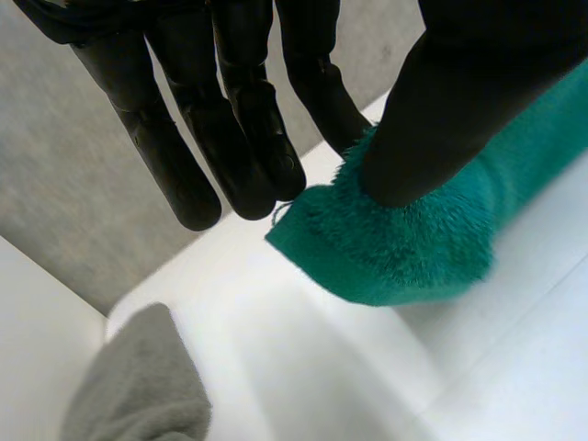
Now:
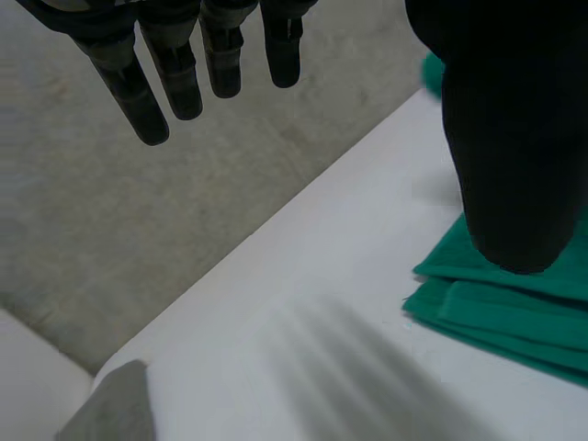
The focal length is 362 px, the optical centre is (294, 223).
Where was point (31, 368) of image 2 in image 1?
[51, 306]
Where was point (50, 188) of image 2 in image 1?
[64, 123]
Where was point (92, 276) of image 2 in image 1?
[105, 217]
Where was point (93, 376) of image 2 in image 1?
[105, 316]
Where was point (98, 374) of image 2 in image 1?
[112, 314]
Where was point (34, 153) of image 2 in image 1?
[46, 83]
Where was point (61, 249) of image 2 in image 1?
[74, 188]
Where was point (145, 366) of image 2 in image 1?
[168, 308]
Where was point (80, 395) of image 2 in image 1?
[97, 333]
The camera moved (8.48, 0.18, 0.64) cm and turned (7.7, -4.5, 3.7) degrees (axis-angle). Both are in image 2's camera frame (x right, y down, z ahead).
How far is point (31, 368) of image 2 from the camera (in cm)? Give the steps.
Same point in image 1: (51, 306)
Lens distortion: small
Corrected for the turn = (51, 306) rotated by (-7.7, 4.5, -3.7) degrees = (88, 369)
Parallax in x = 88 - 31 = 57 px
Pixels from centre = 88 - 294 = -206 px
Depth = (focal length * move right - pixels from centre * move ahead) / parallax = (362 * 8.48 - (-206) * 0.64) / 57 = (3069.76 - (-131.84)) / 57 = 3201.6 / 57 = 56.2 cm
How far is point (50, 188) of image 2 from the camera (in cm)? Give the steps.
Same point in image 1: (64, 123)
Lens distortion: small
Corrected for the turn = (64, 123) rotated by (-7.7, 4.5, -3.7) degrees = (103, 190)
Parallax in x = 103 - 50 = 53 px
Pixels from centre = 103 - 294 = -191 px
Depth = (focal length * move right - pixels from centre * move ahead) / parallax = (362 * 8.48 - (-191) * 0.64) / 53 = (3069.76 - (-122.24)) / 53 = 3192 / 53 = 60.2 cm
